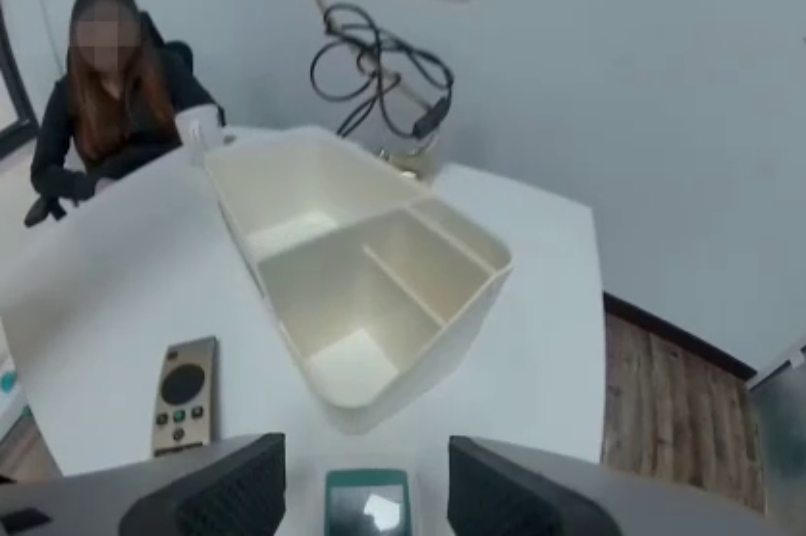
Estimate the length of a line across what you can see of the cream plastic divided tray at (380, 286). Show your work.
Real span ≈ 12.2 cm
Edge pixels: (268, 301), (454, 208)
Apparent span = sqrt((454 - 268)^2 + (301 - 208)^2) = 208 px
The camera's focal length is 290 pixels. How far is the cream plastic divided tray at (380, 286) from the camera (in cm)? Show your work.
Distance from the camera = focal length * real span / apparent span = 290 * 12.2 / 208 = 17.0 cm
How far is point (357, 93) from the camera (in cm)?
35.4
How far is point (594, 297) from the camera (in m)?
0.26
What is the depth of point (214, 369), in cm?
21.7
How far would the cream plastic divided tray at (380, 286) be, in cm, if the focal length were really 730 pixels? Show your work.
Distance from the camera = focal length * real span / apparent span = 730 * 12.2 / 208 = 42.8 cm
